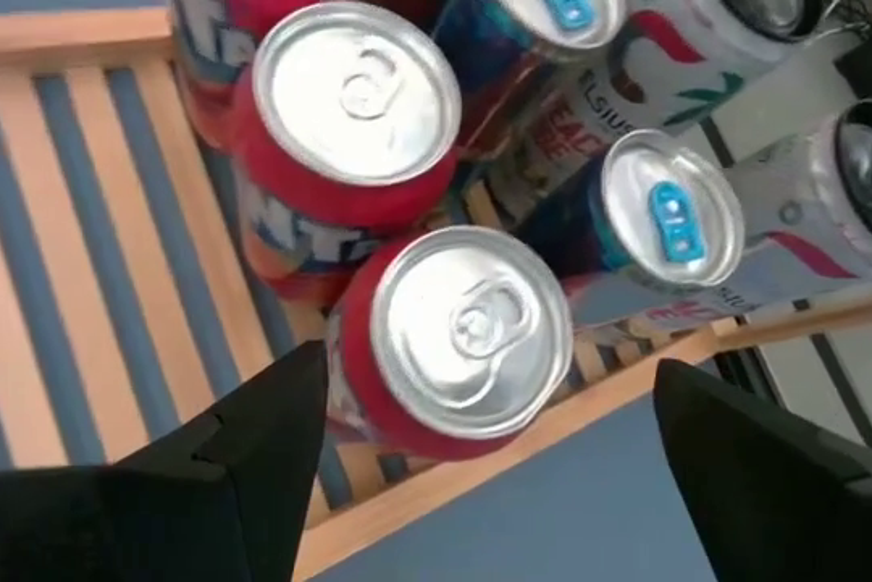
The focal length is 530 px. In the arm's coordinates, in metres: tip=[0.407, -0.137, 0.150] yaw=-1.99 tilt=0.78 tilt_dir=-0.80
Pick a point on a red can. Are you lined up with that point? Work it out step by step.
Red can: at (452, 333)
Spot straight below the gripper: (473, 394)
Offset right in the image ≈ -0.006 m
Offset up in the image ≈ 0.015 m
Image right, in the arm's axes = (cos(yaw), sin(yaw)) = (cos(-1.99), sin(-1.99)) = (-0.407, -0.913)
Image up, in the arm's axes = (-sin(yaw), cos(yaw)) = (0.913, -0.407)
Move = offset right · image right + offset up · image up = -0.006 · (-0.407, -0.913) + 0.015 · (0.913, -0.407) = (0.016, -0.001) m
New position = tip + move = (0.407, -0.137) + (0.016, -0.001) = (0.423, -0.138) m
Distance to move = √(0.016² + (-0.001)²) = 0.016 m
Lined up (within 0.02 m)? 0.016 < 0.02, so yes
